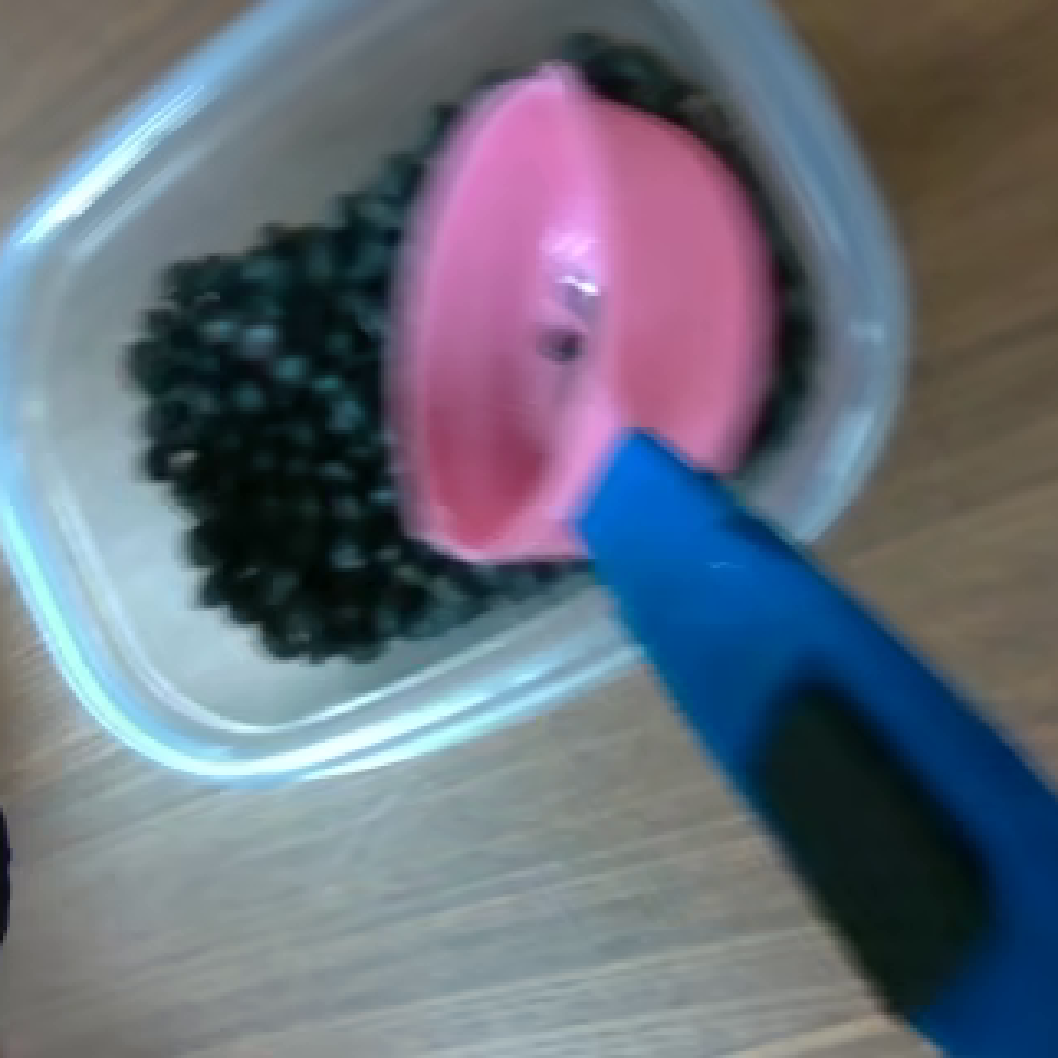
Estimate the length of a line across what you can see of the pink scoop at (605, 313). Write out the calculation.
True span: about 6.7 cm
Edge pixels: (395, 313), (770, 313)
Apparent span = 770 - 395 = 375 px
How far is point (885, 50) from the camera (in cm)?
21.2
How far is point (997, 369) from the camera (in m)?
0.21
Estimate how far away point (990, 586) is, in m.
0.21
